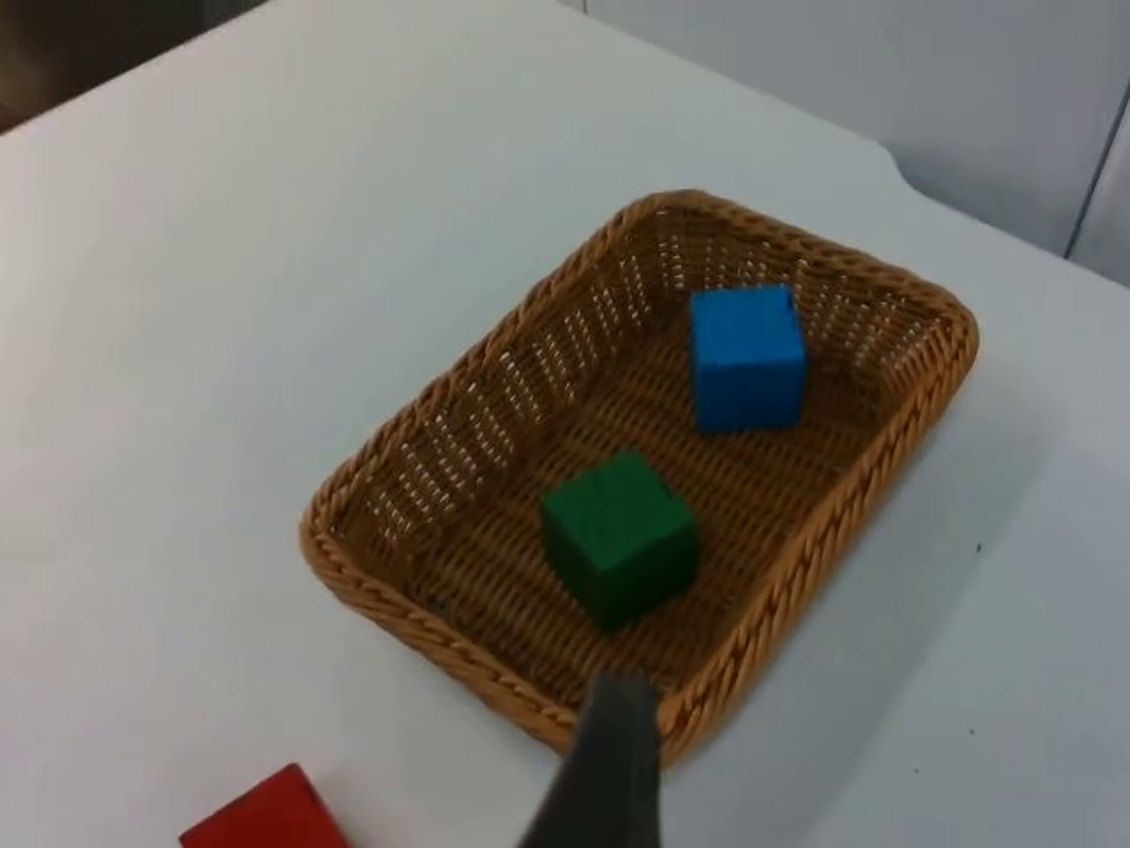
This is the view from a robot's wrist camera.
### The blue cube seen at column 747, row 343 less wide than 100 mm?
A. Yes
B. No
A. Yes

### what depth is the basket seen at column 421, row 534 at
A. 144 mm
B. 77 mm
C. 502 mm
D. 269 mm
C. 502 mm

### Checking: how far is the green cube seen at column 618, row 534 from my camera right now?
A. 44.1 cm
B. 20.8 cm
A. 44.1 cm

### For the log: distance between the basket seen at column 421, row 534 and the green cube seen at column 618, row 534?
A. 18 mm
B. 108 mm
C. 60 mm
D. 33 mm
B. 108 mm

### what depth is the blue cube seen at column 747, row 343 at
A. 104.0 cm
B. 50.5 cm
B. 50.5 cm

